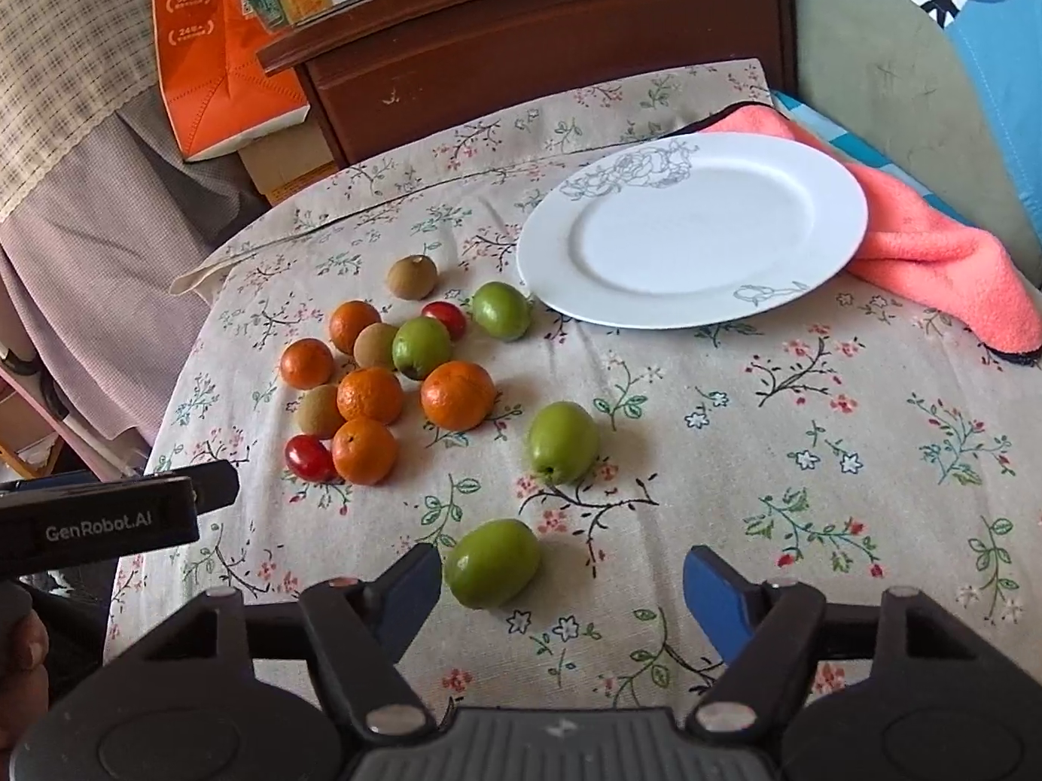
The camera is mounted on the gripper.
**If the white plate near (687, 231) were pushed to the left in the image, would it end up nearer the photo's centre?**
yes

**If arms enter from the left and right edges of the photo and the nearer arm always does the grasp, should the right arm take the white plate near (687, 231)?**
yes

